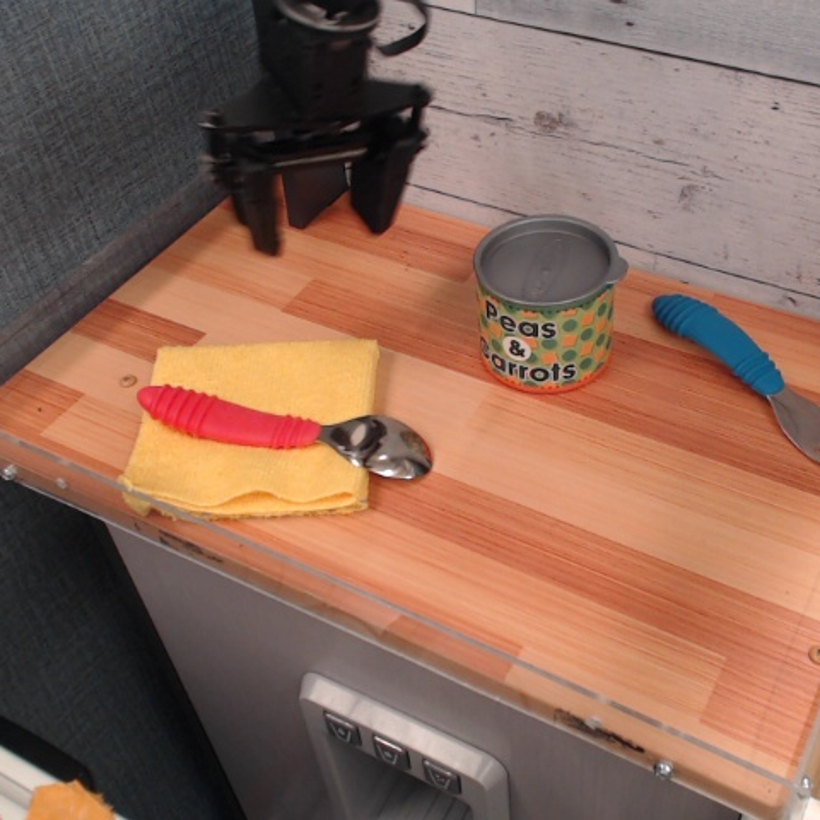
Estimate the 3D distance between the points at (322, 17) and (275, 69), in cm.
4.4
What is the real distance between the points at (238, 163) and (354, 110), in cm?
5.2
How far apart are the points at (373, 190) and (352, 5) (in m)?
0.098
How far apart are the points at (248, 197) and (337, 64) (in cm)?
6.6
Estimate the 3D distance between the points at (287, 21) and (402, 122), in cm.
7.7
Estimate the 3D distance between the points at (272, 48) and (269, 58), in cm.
0.7
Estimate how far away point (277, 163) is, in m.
0.437
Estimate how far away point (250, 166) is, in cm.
42.1
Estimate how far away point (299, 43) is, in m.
0.399
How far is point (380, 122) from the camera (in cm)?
45.7
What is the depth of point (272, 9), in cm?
41.2
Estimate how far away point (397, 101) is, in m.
0.446
